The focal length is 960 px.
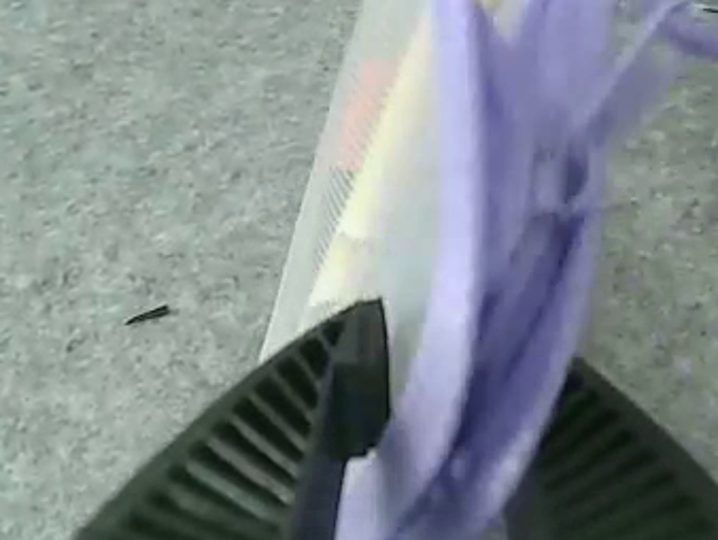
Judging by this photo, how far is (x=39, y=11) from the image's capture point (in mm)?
355

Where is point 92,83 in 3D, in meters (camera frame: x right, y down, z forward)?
(-0.091, -0.064, 0.338)

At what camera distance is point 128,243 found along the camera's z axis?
12.20 inches

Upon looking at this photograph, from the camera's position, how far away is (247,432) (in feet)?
0.363

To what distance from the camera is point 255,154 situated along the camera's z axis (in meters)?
0.315

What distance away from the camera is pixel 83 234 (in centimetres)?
31.4

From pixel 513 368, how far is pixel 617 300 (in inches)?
6.59

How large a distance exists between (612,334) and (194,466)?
0.612ft

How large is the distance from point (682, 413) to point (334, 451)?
0.554 ft

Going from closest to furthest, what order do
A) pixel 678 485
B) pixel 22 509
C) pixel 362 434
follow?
pixel 678 485 → pixel 362 434 → pixel 22 509

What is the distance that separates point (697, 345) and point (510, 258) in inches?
6.51

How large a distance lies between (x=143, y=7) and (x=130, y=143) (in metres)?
0.057

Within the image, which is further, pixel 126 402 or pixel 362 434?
pixel 126 402

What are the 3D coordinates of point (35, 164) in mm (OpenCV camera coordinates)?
(-106, -35, 329)

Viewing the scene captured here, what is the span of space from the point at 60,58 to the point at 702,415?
0.800 feet

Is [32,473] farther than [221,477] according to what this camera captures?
Yes

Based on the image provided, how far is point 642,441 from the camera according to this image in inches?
4.00

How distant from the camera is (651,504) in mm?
92

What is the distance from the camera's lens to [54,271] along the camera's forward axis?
31.1cm

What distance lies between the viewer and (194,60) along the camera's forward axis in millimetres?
334

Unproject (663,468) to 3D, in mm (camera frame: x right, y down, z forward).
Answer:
(31, 20, 97)

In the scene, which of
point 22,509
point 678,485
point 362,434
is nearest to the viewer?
point 678,485
